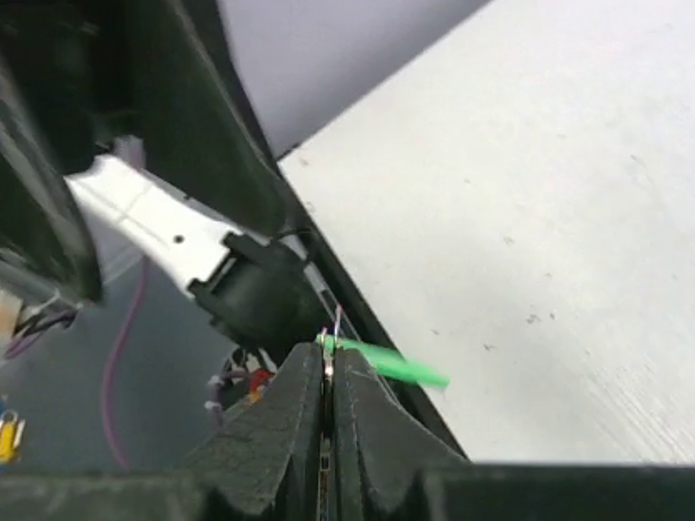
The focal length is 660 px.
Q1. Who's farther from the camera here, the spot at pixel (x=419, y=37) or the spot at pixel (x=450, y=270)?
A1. the spot at pixel (x=419, y=37)

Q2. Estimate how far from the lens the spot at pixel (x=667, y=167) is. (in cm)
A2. about 56.4 centimetres

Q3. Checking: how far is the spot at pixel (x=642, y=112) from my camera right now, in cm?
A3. about 60.4 centimetres

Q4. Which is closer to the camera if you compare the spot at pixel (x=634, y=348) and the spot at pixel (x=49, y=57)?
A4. the spot at pixel (x=49, y=57)

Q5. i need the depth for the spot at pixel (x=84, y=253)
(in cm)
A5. about 13.0 centimetres

